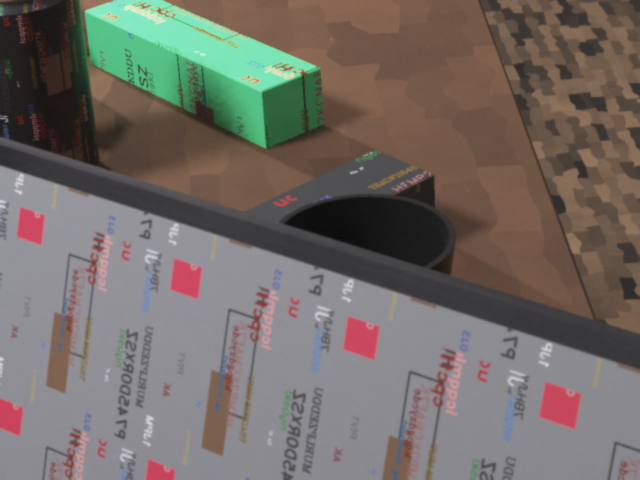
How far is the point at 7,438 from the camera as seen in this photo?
0.76m

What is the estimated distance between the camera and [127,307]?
0.72 meters

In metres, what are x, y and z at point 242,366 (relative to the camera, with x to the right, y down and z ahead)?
(-0.027, 0.045, 0.689)

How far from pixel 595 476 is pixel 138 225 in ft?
0.65

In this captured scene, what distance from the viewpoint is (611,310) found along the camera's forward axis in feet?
8.63

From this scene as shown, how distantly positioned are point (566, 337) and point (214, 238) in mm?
142

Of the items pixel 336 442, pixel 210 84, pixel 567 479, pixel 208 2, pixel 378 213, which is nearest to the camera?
pixel 567 479

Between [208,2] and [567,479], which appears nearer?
[567,479]

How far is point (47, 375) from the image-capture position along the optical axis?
74.5 centimetres

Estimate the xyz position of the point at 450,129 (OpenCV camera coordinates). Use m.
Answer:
(0.079, -0.067, 1.178)

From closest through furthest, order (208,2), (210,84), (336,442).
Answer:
1. (336,442)
2. (210,84)
3. (208,2)

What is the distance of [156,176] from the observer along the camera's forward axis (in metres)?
1.15

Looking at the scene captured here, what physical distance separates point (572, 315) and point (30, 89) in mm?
546

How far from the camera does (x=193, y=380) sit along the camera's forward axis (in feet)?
2.31

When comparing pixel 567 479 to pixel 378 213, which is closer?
pixel 567 479

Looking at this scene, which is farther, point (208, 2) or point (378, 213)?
point (208, 2)

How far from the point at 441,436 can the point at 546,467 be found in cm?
4.0

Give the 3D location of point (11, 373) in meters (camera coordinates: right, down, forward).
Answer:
(-0.120, 0.052, 0.756)

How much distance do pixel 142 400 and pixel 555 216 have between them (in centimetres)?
41.3

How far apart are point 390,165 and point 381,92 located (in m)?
0.18

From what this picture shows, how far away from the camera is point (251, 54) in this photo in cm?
119.7

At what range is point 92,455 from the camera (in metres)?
0.74

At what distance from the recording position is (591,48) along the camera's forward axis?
11.145 ft
